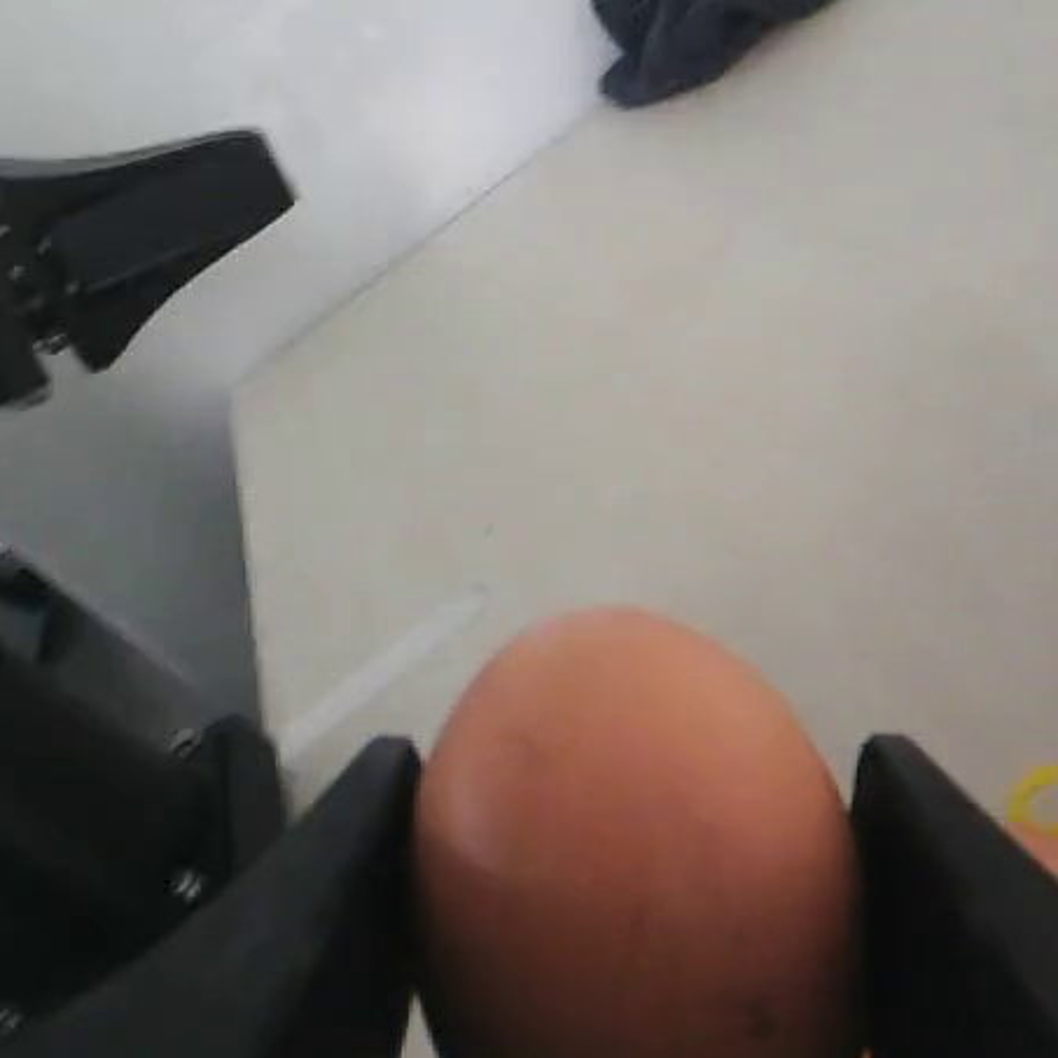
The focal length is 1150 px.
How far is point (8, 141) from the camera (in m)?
0.66
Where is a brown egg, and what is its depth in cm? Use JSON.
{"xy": [641, 909], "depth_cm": 8.9}
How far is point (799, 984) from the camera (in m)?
0.09
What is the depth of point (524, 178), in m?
0.76
